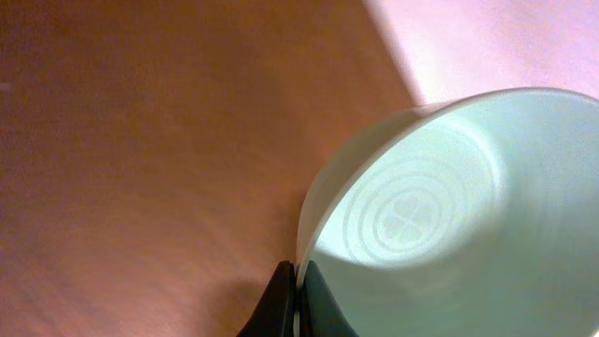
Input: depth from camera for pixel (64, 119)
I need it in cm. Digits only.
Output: 21.1
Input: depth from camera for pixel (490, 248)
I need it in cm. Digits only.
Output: 14.1
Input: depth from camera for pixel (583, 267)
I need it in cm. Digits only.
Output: 12.5
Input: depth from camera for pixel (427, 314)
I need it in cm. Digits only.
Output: 13.9
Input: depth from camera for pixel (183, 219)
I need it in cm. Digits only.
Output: 25.5
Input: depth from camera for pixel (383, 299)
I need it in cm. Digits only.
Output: 13.8
